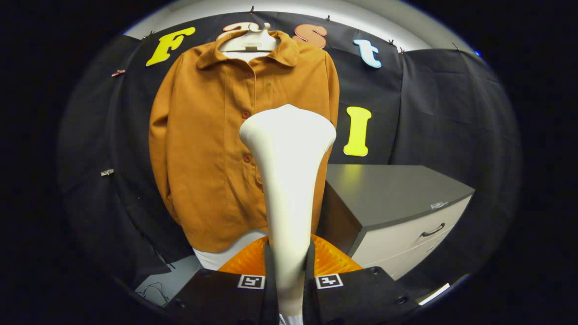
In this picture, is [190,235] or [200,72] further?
[190,235]

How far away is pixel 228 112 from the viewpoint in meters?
0.291

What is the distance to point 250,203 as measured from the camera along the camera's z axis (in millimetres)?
323

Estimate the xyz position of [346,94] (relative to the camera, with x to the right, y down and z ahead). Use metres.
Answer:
(0.300, -0.415, 0.744)

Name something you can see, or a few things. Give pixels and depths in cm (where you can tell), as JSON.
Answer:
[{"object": "steamer", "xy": [287, 179], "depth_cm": 11.3}, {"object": "rust-brown jacket", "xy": [208, 145], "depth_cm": 29.5}, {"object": "pale hanger", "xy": [249, 42]}, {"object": "low cabinet", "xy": [395, 214], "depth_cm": 20.7}]

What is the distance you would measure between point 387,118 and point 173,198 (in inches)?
43.35

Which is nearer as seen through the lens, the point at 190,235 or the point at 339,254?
the point at 339,254

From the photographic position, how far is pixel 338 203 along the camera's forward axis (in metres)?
0.272

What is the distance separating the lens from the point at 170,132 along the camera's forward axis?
265 millimetres

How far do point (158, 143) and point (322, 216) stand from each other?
1.394 ft

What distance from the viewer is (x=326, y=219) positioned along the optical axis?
32.4 cm

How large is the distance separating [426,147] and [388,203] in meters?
0.823

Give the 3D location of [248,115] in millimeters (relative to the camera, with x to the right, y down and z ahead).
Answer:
(-80, -107, 296)

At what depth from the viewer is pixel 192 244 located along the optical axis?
0.329 meters

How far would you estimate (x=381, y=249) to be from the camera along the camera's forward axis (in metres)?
0.219

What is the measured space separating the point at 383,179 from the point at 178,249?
51.73 inches

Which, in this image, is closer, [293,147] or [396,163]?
[293,147]

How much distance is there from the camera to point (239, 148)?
12.14 inches
